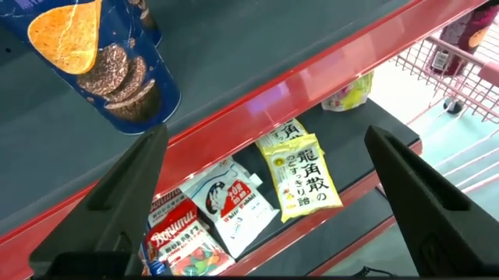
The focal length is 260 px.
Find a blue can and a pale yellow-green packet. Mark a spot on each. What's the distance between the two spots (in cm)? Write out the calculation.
Blue can: pixel (86, 35), depth: about 14.7 cm
Pale yellow-green packet: pixel (306, 190), depth: about 56.5 cm
Offset across the image: about 27.1 cm
Depth offset = 56.5 - 14.7 = 41.8 cm
Distance = sqrt(offset across the image^2 + depth offset^2) = sqrt(27.1^2 + 41.8^2) = 49.8 cm
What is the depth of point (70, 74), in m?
0.165
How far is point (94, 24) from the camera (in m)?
0.146
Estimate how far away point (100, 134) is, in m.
0.225
